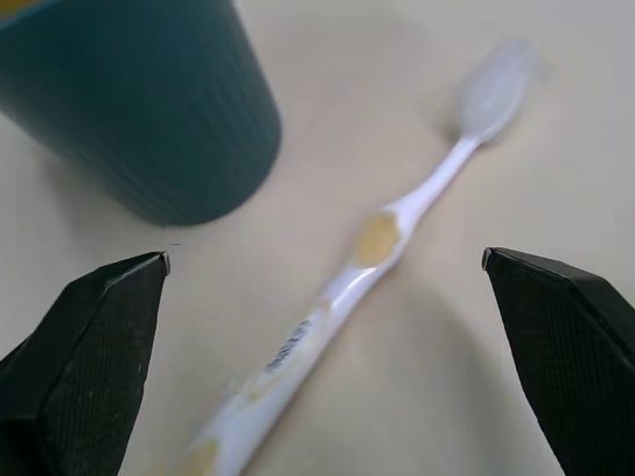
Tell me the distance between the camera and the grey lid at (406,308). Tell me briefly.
I can't find the grey lid in this picture.
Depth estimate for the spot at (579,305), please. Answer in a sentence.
By my estimate, the spot at (579,305) is 70 mm from the camera.
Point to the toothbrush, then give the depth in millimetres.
(376,239), 132 mm
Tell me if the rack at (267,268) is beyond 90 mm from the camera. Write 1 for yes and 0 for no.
I don't see the rack anywhere in the frame.
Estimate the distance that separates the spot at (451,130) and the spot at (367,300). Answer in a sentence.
The 3D distance between the spot at (451,130) and the spot at (367,300) comes to 64 mm.
